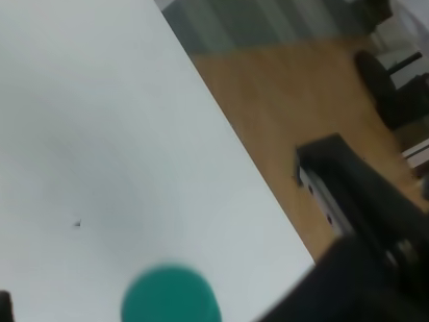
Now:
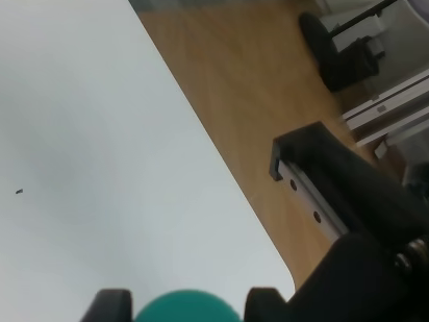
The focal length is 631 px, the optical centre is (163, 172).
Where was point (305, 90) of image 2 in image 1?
[363, 128]
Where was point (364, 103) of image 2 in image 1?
[425, 141]
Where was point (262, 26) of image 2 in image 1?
[317, 65]
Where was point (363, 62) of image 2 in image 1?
[423, 99]
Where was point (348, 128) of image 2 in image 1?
[408, 166]
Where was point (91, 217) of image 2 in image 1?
[143, 248]
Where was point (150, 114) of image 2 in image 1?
[200, 151]
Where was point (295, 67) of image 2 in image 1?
[351, 105]
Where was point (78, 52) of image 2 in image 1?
[132, 95]
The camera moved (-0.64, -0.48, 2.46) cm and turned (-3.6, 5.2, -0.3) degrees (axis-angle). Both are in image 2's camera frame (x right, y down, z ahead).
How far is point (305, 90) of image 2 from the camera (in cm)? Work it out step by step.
In image 1: (363, 128)
Lens distortion: small
Corrected for the turn = (363, 128) rotated by (3.6, -5.2, 0.3) degrees = (303, 90)
Parallax in x = 303 - 305 = -2 px, too small to triangulate
Depth ≈ 265.9 cm
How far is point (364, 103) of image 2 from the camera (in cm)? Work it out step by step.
In image 1: (425, 141)
Lens distortion: small
Corrected for the turn = (425, 141) rotated by (3.6, -5.2, 0.3) degrees = (361, 104)
Parallax in x = 361 - 364 = -3 px, too small to triangulate
Depth ≈ 287.7 cm
